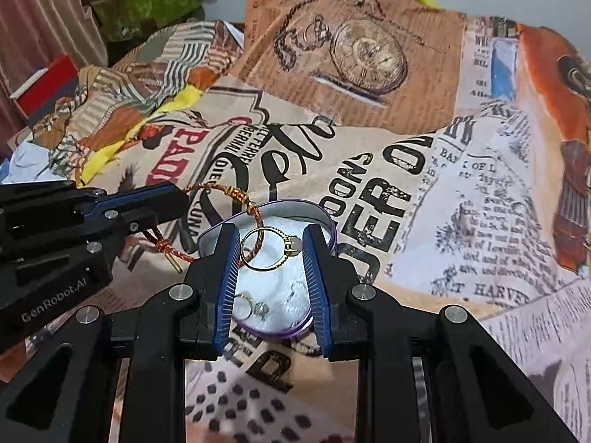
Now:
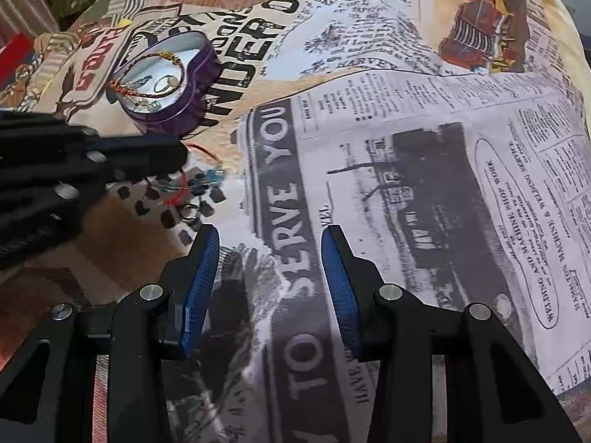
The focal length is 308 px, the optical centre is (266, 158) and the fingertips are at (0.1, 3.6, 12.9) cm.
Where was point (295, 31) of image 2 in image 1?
[423, 208]
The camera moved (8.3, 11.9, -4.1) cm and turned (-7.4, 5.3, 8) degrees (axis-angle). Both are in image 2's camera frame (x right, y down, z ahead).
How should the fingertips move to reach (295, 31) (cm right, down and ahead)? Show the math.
Same point in image 1: (423, 208)
Lens distortion: too large to triangulate
Depth by eye ≈ 28.3 cm
Right of the camera ≈ 2.8 cm
Down from the camera ≈ -12.5 cm
Offset = (right, down, depth) - fingertips = (2.8, -12.5, 28.3) - (0.1, 3.6, 12.9) = (2.7, -16.1, 15.4) cm
If I closed now, would that point be between the fingertips? no
